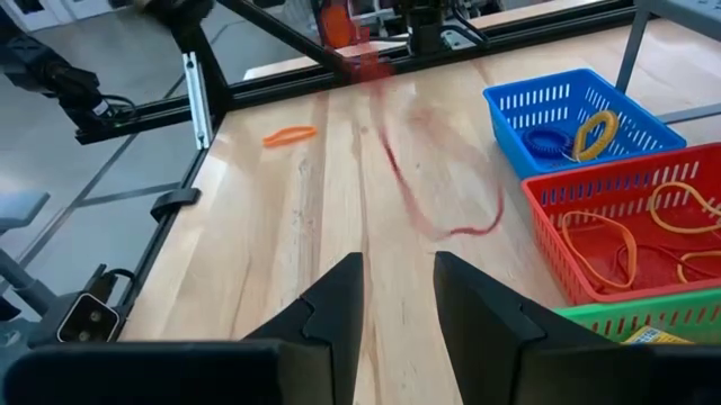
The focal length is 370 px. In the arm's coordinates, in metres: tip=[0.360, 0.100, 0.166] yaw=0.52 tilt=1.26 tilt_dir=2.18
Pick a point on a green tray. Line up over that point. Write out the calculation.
Green tray: at (684, 314)
Where the gripper would land: below the picture
Gap right in the picture ≈ 0.140 m
Gap up in the picture ≈ 0.043 m
Picture right, in the arm's axes = (cos(yaw), sin(yaw)) = (cos(0.52), sin(0.52)) = (0.868, 0.497)
Picture up, in the arm's axes = (-sin(yaw), cos(yaw)) = (-0.497, 0.868)
Move = gap right * picture right + gap up * picture up = 0.140 * (0.868, 0.497) + 0.043 * (-0.497, 0.868) = (0.100, 0.107) m
New position = tip + move = (0.360, 0.100) + (0.100, 0.107) = (0.460, 0.207) m
Length of the move = sqrt(0.100^2 + 0.107^2) = 0.146 m
Lined up already (within 0.02 m)? 0.146 >= 0.02, so no
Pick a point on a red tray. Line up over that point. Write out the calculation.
Red tray: at (606, 189)
Where the gripper would land: below the picture
Gap right in the picture ≈ 0.155 m
Gap up in the picture ≈ 0.157 m
Picture right, in the arm's axes = (cos(yaw), sin(yaw)) = (cos(0.52), sin(0.52)) = (0.868, 0.497)
Picture up, in the arm's axes = (-sin(yaw), cos(yaw)) = (-0.497, 0.868)
Move = gap right * picture right + gap up * picture up = 0.155 * (0.868, 0.497) + 0.157 * (-0.497, 0.868) = (0.057, 0.213) m
New position = tip + move = (0.360, 0.100) + (0.057, 0.213) = (0.417, 0.313) m
Length of the move = sqrt(0.057^2 + 0.213^2) = 0.220 m
Lined up already (within 0.02 m)? 0.220 >= 0.02, so no
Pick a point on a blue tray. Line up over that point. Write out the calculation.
Blue tray: at (549, 101)
Where the gripper would land: below the picture
Gap right in the picture ≈ 0.169 m
Gap up in the picture ≈ 0.310 m
Picture right, in the arm's axes = (cos(yaw), sin(yaw)) = (cos(0.52), sin(0.52)) = (0.868, 0.497)
Picture up, in the arm's axes = (-sin(yaw), cos(yaw)) = (-0.497, 0.868)
Move = gap right * picture right + gap up * picture up = 0.169 * (0.868, 0.497) + 0.310 * (-0.497, 0.868) = (-0.007, 0.353) m
New position = tip + move = (0.360, 0.100) + (-0.007, 0.353) = (0.353, 0.453) m
Length of the move = sqrt((-0.007)^2 + 0.353^2) = 0.353 m
Lined up already (within 0.02 m)? 0.353 >= 0.02, so no
